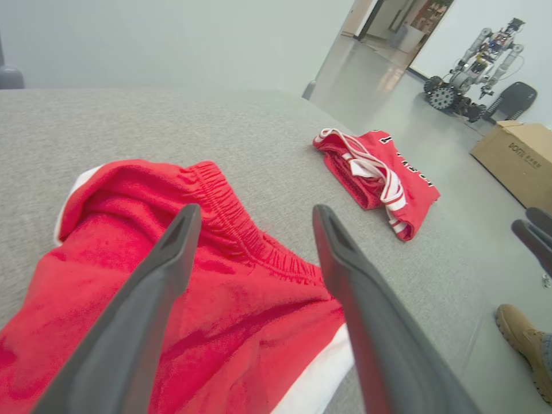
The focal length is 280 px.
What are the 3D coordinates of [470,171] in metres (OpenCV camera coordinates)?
(1.237, -0.232, 1.886)

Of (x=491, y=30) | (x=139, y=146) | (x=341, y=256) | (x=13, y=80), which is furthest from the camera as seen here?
(x=491, y=30)

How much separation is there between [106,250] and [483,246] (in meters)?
1.50

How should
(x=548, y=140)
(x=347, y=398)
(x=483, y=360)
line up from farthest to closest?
1. (x=548, y=140)
2. (x=483, y=360)
3. (x=347, y=398)

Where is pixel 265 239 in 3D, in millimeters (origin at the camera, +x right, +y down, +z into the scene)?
(-8, 24, 206)

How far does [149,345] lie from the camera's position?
0.205 feet

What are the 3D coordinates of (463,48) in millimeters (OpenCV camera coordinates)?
(1990, -1691, 3041)

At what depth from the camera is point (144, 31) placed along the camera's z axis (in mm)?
571

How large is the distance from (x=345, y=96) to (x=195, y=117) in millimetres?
2008

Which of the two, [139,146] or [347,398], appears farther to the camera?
[139,146]

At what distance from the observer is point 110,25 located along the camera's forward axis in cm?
51.9

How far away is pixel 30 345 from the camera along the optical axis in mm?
94

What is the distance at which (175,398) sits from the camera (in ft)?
0.40

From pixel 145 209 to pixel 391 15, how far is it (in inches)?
197.24

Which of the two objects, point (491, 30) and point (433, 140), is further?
point (491, 30)

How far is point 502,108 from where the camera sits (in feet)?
9.63

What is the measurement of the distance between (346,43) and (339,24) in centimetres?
309.7

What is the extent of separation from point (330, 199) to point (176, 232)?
26.3 centimetres

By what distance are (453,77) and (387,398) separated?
131.81 inches

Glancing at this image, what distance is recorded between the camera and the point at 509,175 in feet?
6.14

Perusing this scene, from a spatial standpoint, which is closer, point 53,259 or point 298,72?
point 53,259

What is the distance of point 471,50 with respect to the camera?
2706 millimetres

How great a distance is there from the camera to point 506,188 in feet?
6.20
